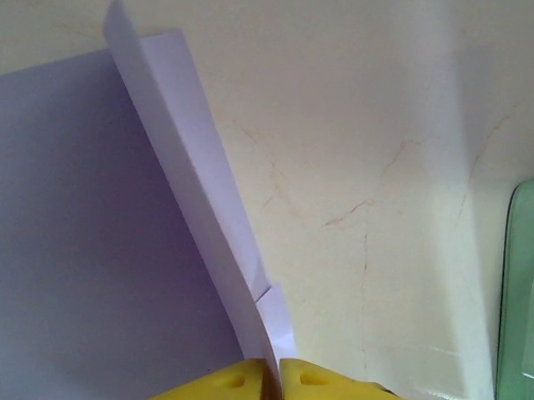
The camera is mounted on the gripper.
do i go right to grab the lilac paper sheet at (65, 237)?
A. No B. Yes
A
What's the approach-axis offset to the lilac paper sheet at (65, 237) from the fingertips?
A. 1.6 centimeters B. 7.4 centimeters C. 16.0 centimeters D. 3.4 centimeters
D
